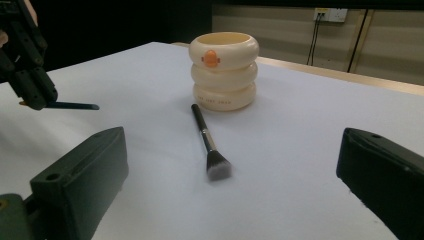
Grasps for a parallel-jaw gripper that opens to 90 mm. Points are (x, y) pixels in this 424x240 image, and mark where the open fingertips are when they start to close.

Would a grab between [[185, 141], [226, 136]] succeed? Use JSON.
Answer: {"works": true}

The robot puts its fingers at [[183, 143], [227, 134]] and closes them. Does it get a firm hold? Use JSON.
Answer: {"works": true}

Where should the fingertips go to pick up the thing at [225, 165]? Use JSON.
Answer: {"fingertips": [[192, 138], [217, 133]]}

